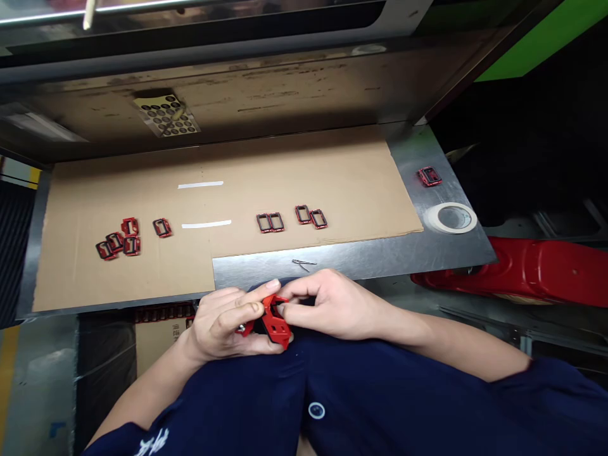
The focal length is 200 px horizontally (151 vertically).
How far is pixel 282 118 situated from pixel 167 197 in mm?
431

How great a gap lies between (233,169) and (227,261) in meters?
0.343

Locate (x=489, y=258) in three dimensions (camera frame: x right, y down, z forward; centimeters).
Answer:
(45.6, 10.1, 60.3)

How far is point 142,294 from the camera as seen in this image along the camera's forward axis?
435 millimetres

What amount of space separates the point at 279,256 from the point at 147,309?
73.3 centimetres

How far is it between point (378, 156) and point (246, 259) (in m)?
0.530

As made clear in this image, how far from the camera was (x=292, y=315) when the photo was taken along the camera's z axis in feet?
0.604

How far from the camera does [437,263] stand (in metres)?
0.571

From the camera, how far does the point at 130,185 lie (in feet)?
1.650

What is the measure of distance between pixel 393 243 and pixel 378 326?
1.336ft

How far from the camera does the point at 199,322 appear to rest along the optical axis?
187 mm

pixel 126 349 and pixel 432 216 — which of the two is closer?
pixel 432 216

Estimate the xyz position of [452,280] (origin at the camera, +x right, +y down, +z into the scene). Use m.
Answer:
(0.767, 0.366, 1.235)

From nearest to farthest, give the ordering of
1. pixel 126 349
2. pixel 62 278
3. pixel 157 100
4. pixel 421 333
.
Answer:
1. pixel 421 333
2. pixel 157 100
3. pixel 62 278
4. pixel 126 349

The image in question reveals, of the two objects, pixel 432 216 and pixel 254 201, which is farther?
pixel 432 216

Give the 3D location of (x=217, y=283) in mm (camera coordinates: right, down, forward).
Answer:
(-220, 187, 477)

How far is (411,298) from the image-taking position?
1395 mm

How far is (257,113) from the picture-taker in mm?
477

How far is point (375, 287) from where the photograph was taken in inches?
53.27

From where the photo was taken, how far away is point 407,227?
571 mm

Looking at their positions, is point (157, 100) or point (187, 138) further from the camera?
point (187, 138)

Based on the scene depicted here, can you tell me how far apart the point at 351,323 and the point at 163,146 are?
2.332 feet

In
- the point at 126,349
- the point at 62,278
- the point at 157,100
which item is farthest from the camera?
the point at 126,349
